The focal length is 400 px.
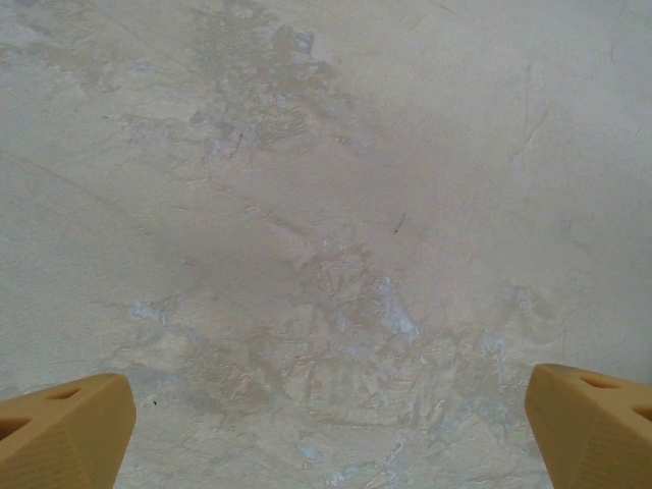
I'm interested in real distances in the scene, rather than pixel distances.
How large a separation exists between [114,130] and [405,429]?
0.215 meters

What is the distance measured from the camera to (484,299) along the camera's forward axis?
0.217m

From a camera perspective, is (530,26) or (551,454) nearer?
(551,454)

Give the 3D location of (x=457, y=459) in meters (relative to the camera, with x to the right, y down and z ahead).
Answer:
(0.066, 0.106, 0.191)

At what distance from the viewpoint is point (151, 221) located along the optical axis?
0.201 meters

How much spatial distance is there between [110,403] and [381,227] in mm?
161

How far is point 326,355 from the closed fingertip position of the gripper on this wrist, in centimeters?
10.4

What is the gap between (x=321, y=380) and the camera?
0.192 meters

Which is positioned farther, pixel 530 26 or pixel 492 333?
pixel 530 26

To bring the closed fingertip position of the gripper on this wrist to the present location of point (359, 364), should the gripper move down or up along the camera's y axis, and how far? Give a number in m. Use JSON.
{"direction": "down", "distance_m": 0.026}

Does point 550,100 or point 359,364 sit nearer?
point 359,364

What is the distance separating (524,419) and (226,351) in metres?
0.154

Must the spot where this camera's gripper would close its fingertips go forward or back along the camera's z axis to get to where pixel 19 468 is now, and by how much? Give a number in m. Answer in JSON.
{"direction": "back", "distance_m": 0.031}

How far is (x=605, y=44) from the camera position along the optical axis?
0.290m

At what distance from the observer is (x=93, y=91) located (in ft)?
0.712

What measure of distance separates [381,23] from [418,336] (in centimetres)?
20.3

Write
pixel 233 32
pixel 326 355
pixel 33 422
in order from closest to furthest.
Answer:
1. pixel 33 422
2. pixel 326 355
3. pixel 233 32

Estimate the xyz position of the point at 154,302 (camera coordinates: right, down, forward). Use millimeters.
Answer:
(-81, 29, 190)

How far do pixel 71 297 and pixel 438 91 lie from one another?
23.9cm

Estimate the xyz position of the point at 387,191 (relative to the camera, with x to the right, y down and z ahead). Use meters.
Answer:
(0.038, -0.029, 0.227)

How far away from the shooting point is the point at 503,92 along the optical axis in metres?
0.262

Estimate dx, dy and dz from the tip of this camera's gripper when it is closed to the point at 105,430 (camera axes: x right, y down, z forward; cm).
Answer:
(-4.7, 0.6, -0.9)

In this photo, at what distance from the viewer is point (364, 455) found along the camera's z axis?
185mm

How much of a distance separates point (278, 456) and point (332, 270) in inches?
3.60

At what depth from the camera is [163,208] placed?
0.204 m

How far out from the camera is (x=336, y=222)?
0.217 metres

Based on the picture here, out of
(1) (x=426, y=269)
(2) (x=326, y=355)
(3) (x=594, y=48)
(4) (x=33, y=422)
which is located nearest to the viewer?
(4) (x=33, y=422)
